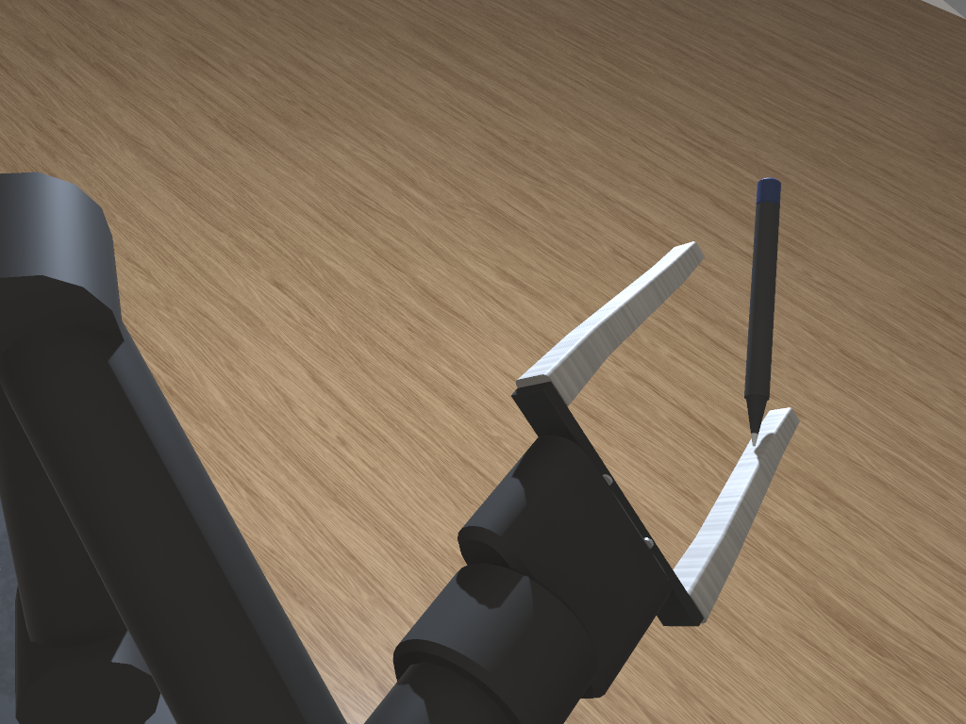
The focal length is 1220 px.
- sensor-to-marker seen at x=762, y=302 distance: 595 mm
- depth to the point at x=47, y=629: 546 mm
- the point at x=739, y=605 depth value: 2076 mm
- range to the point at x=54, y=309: 426 mm
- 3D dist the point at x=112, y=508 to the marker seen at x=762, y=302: 329 mm
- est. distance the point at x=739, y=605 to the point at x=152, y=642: 1788 mm
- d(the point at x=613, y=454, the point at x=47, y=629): 1848 mm
